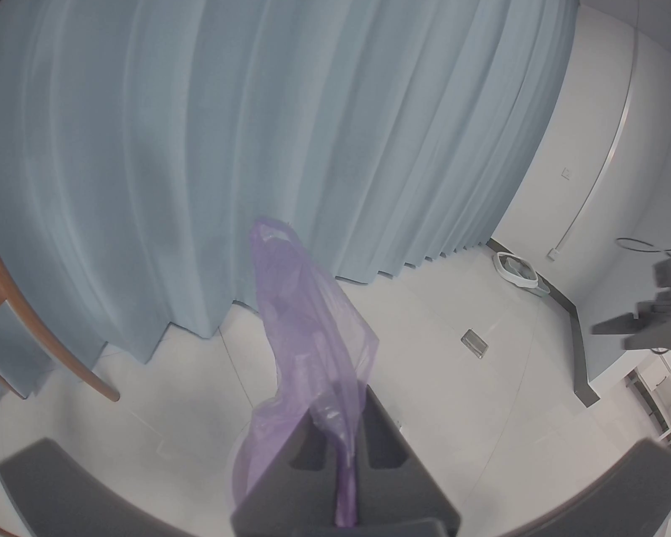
### distance from camera to pixel (384, 390)? Report lengths in mm. Number only.
552

### Can you tell how far pixel (460, 162) is from the camera? Report lengths in mm. Number only.
726

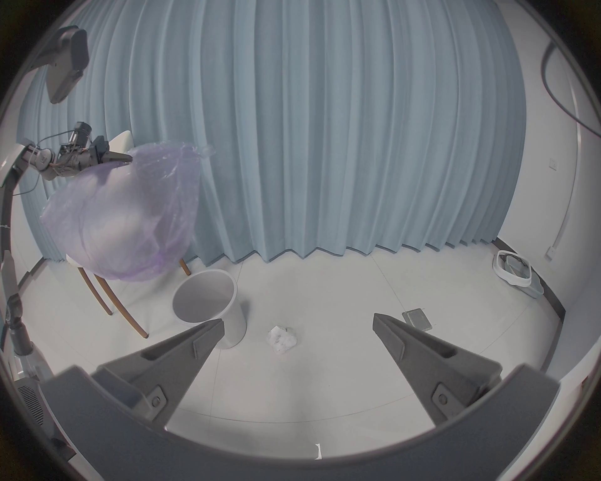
### distance from camera to pixel (248, 350)? Report lengths in mm. Number only.
503

### Can you tell how far pixel (323, 322) is from the camera? Report lengths in mm. Number only.
595

